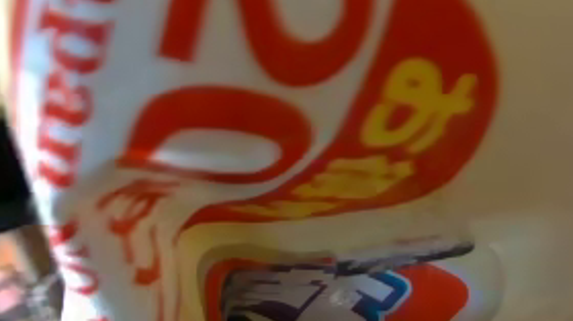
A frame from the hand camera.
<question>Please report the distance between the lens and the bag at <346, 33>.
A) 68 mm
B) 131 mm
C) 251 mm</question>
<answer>A</answer>
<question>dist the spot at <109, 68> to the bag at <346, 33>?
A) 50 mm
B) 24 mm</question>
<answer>B</answer>
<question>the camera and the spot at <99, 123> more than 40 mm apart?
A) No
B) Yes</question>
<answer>B</answer>
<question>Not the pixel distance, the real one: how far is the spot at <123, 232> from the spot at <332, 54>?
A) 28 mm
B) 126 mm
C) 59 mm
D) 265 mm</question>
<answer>A</answer>
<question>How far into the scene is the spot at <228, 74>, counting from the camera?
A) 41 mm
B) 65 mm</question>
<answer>B</answer>
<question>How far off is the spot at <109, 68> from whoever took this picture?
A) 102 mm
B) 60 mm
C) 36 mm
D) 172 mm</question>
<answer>B</answer>
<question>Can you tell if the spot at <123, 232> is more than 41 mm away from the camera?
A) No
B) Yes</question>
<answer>B</answer>
